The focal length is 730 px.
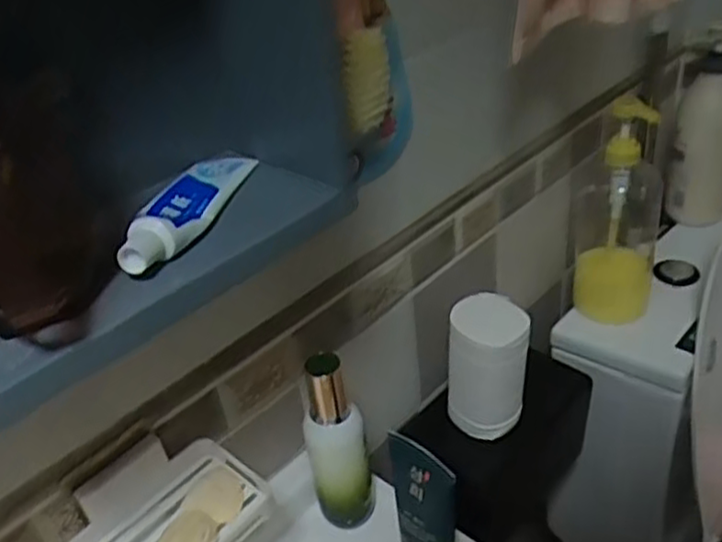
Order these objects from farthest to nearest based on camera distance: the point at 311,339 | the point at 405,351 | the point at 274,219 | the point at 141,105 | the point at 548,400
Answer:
the point at 548,400 > the point at 405,351 > the point at 311,339 > the point at 141,105 > the point at 274,219

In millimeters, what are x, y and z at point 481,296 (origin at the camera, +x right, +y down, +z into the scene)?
(119, 25, 716)

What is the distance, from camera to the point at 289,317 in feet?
1.971

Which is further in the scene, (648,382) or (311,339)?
(648,382)

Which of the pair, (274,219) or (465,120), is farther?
(465,120)

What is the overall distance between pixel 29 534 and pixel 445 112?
685 mm

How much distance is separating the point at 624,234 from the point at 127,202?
662mm

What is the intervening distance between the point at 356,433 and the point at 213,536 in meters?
0.136

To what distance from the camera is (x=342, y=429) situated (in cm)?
55.2

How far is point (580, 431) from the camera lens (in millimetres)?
890

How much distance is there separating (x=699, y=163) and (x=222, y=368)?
78.5cm

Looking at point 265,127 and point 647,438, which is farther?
point 647,438

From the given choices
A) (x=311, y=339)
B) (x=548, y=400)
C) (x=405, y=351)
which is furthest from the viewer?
(x=548, y=400)

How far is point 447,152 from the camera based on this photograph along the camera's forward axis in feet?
3.490

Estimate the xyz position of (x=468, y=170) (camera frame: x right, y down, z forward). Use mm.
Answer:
(164, -153, 1106)

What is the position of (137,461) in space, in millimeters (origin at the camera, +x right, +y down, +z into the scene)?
(-156, 133, 505)

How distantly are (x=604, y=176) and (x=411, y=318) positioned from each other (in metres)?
0.284

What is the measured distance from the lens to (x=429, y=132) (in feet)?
3.364

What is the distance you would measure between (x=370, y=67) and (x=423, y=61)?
374 mm

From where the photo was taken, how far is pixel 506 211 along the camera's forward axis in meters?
0.781

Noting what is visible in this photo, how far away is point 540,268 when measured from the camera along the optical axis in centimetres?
93.7

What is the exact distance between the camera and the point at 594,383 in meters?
0.841

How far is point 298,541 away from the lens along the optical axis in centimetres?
59.8
